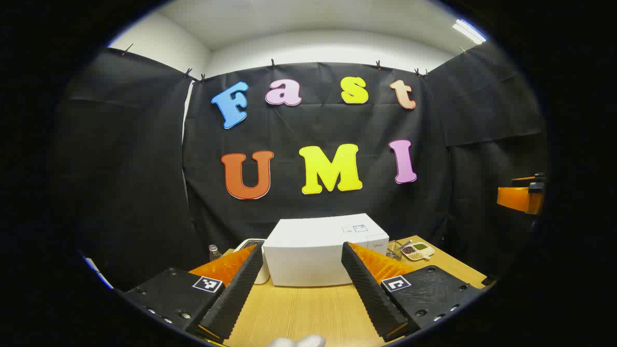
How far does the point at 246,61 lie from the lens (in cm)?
89.6

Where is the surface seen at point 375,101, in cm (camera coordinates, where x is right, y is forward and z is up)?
(43.5, 92.0, 53.3)

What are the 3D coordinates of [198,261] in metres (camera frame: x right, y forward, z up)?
(-0.682, 0.721, -0.629)

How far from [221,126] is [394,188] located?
3.606 feet

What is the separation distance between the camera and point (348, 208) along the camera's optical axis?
88.6 centimetres

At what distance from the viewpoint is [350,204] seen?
88.8cm

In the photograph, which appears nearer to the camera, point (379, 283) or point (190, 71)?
point (379, 283)

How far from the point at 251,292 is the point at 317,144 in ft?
2.837

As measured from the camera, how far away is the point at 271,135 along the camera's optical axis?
884mm

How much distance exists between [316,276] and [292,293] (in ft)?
0.416

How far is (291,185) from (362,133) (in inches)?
21.12

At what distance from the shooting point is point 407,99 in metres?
0.865

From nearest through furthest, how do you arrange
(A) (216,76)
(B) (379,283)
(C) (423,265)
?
(B) (379,283)
(C) (423,265)
(A) (216,76)

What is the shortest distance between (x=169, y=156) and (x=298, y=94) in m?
0.864

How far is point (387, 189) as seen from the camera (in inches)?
34.69

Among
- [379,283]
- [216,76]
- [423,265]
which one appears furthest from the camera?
[216,76]

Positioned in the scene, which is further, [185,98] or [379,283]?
[185,98]

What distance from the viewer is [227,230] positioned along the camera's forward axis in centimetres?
81.3

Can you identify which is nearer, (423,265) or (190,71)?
(423,265)

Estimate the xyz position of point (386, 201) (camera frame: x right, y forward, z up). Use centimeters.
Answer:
(45.4, 87.6, -18.9)

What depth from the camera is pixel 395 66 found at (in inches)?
35.56

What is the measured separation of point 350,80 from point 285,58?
502 millimetres

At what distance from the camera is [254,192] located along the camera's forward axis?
2.787 feet
